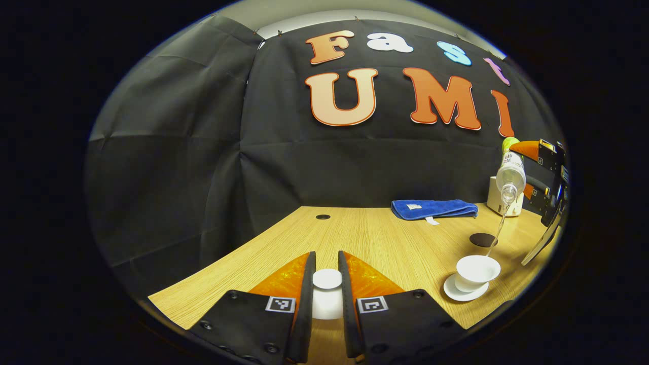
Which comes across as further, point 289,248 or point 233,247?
point 233,247

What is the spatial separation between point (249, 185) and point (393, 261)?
0.662 metres

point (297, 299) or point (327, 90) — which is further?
point (327, 90)

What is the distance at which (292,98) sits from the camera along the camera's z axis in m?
0.625

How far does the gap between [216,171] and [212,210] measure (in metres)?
0.168

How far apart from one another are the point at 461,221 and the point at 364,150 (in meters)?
0.499

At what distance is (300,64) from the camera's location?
0.572 m

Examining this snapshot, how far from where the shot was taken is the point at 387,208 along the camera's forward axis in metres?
0.684

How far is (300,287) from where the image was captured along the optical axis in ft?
0.279

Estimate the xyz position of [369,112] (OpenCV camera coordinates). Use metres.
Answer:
(0.182, -0.341, 0.581)

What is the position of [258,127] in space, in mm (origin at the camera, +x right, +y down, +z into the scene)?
(-295, -298, 643)

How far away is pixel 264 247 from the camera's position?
357 millimetres

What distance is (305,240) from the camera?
0.418 metres

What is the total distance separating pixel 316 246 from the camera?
14.90 inches

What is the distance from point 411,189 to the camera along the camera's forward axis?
613 mm

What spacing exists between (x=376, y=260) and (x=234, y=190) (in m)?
0.600

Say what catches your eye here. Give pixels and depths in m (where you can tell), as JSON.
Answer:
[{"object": "wooden table", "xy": [385, 243], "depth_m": 0.377}, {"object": "cream toaster", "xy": [494, 195]}, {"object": "folded blue towel", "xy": [433, 209], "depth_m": 0.518}, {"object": "bottle", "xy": [509, 172]}, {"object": "dark round coaster", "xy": [482, 239]}, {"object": "white teacup lid", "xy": [327, 279], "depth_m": 0.098}]

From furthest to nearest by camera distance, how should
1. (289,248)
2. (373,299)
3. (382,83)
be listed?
(382,83) > (289,248) > (373,299)
